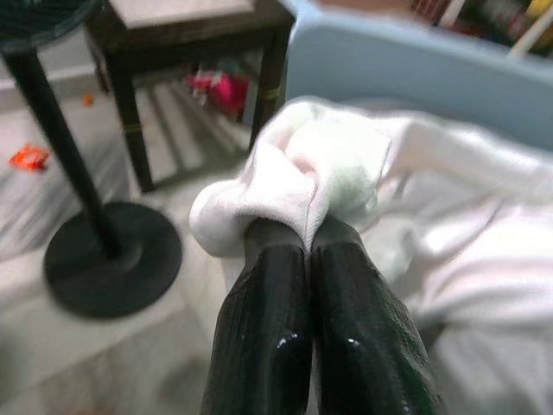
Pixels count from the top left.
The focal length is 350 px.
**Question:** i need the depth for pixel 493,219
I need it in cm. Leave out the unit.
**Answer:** 19.3

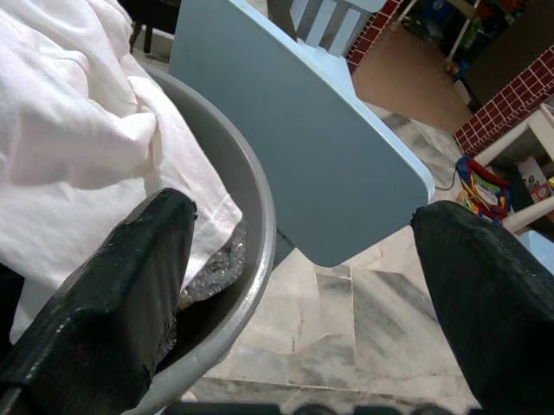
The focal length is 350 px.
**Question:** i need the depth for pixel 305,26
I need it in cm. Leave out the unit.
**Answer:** 120.7

